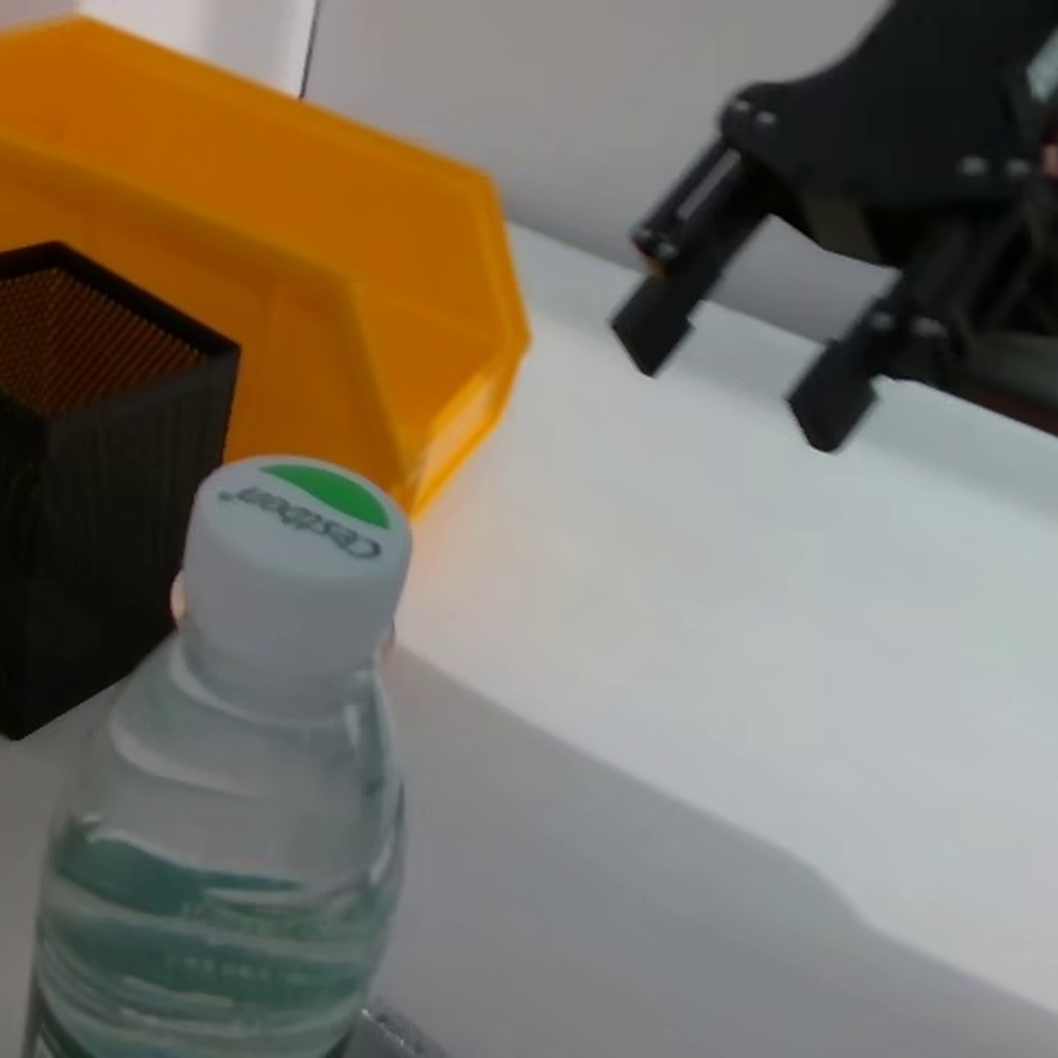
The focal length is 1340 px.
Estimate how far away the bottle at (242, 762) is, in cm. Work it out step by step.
True size ≈ 4.8 cm
Edges: (88, 752), (398, 774)
Size in pixels = sqrt((398 - 88)^2 + (774 - 752)^2) = 311 px
Depth = focal length * true size / size in pixels = 1340 * 4.8 / 311 = 20.7 cm
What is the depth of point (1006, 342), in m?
2.088
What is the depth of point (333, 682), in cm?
19.5
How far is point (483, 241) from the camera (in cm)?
52.1
